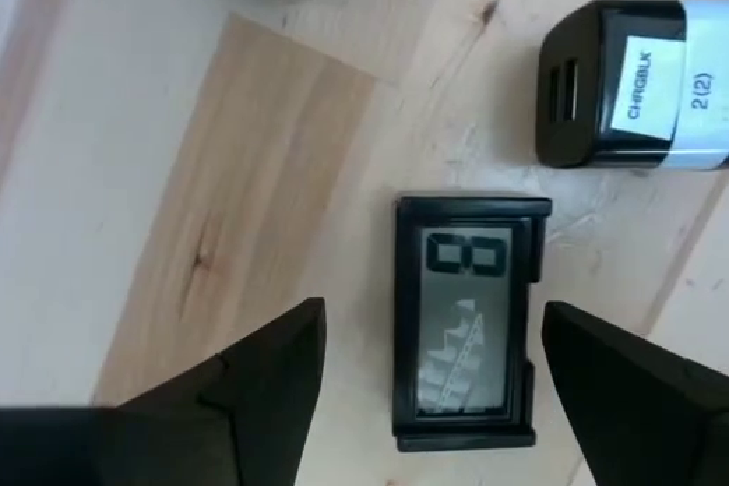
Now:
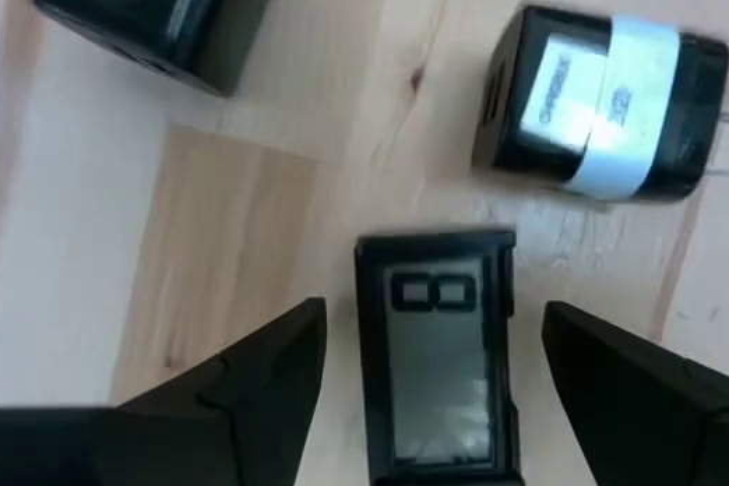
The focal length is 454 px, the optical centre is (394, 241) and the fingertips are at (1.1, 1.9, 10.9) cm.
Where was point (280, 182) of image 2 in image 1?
[335, 94]
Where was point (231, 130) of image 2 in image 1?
[295, 29]
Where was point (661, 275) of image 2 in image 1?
[679, 243]
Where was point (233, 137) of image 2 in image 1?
[295, 40]
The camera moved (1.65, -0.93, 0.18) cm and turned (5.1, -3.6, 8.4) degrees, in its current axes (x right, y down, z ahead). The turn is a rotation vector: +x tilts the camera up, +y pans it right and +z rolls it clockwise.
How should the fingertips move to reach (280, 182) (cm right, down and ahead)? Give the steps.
Same point in image 1: (335, 94)
Lens distortion: small
With the camera's turn undone = (335, 94) rotated by (-5.1, 3.6, -8.4) degrees = (348, 146)
Shift in x = 348 - 280 = 68 px
Pixels from centre = 348 - 394 = -46 px
Depth = (focal length * move right - pixels from centre * move ahead) / shift = (454 * 1.65 - (-46) * 0.18) / 68 = (749.1 - (-8.28)) / 68 = 757.38 / 68 = 11.1 cm
Right of the camera = (x - centre x) * depth / focal length = (280 - 394) * 11.1 / 454 = -2.8 cm
Down from the camera = (y - centre y) * depth / focal length = (182 - 241) * 11.1 / 454 = -1.4 cm
From the fingertips = (right, down, depth) - fingertips = (-2.8, -1.4, 11.1) - (1.1, 1.9, 10.9) = (-3.9, -3.3, 0.2) cm
Is that point where the fingertips would close? no
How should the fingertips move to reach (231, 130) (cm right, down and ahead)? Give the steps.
Same point in image 1: (295, 29)
Lens distortion: small
With the camera's turn undone = (295, 29) rotated by (-5.1, 3.6, -8.4) degrees = (302, 92)
Shift in x = 302 - 231 = 71 px
Pixels from centre = 302 - 394 = -92 px
Depth = (focal length * move right - pixels from centre * move ahead) / shift = (454 * 1.65 - (-92) * 0.18) / 71 = (749.1 - (-16.56)) / 71 = 765.66 / 71 = 10.8 cm
Right of the camera = (x - centre x) * depth / focal length = (231 - 394) * 10.8 / 454 = -3.9 cm
Down from the camera = (y - centre y) * depth / focal length = (130 - 241) * 10.8 / 454 = -2.6 cm
From the fingertips = (right, down, depth) - fingertips = (-3.9, -2.6, 10.8) - (1.1, 1.9, 10.9) = (-5.0, -4.5, -0.1) cm
Is that point where the fingertips would close? no
